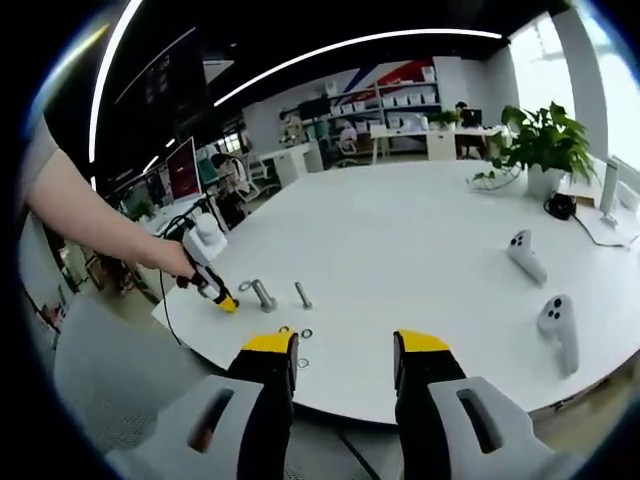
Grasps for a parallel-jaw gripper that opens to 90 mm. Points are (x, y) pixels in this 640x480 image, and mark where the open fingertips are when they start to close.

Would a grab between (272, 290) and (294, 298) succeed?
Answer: No

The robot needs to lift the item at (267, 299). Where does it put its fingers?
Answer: [[251, 301], [273, 286]]

